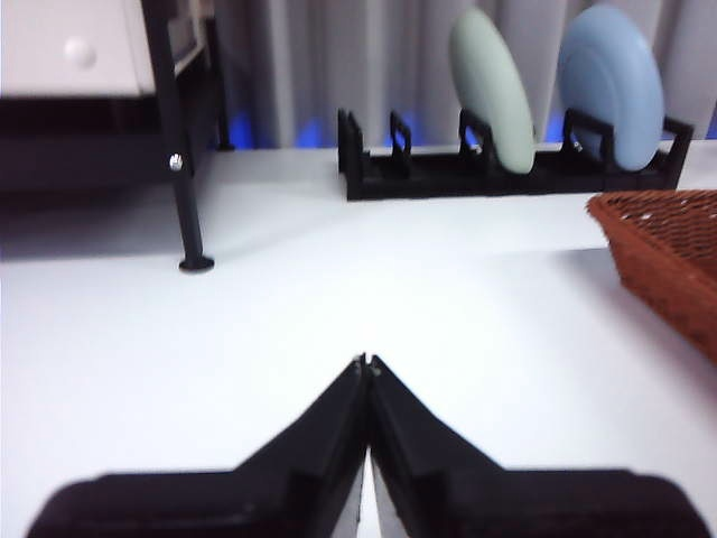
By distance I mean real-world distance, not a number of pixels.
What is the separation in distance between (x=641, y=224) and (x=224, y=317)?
33.3 centimetres

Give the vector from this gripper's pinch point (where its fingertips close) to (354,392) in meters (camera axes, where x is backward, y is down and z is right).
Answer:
(0.027, -0.001, -0.003)

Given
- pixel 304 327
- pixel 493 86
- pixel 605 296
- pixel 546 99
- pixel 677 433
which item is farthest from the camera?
pixel 546 99

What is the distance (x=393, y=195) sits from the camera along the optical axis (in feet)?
1.870

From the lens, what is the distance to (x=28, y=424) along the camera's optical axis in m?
0.272

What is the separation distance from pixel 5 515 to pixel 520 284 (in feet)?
1.172

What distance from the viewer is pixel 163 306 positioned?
37.2 centimetres

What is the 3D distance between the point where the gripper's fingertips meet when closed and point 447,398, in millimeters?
178

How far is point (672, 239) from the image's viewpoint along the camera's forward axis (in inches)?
16.43

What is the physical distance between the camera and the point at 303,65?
0.706 meters

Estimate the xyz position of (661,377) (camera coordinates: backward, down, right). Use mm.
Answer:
(-318, 67, 183)

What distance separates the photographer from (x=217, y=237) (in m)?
0.477

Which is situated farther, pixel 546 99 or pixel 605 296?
pixel 546 99

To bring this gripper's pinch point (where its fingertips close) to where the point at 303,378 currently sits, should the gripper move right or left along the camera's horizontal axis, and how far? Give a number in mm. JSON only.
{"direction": "left", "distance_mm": 39}

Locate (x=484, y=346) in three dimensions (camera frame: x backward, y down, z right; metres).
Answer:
(-0.340, 0.052, 0.078)

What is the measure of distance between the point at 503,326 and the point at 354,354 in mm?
111

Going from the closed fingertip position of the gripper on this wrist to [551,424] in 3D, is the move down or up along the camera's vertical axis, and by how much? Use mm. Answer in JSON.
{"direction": "down", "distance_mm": 59}

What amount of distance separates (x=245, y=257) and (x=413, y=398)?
0.359 metres

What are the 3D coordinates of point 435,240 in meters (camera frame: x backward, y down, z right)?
(-0.482, -0.028, 0.065)

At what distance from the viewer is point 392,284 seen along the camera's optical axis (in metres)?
0.408

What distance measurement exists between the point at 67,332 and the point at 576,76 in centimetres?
60.0

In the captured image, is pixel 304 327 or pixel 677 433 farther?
pixel 304 327

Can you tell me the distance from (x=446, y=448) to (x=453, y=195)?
1.698 ft

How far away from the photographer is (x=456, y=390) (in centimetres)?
30.3

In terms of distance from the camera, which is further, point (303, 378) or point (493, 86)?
point (493, 86)

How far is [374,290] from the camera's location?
0.399 m

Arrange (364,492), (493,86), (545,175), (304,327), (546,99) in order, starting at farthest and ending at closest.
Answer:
(546,99)
(545,175)
(493,86)
(304,327)
(364,492)
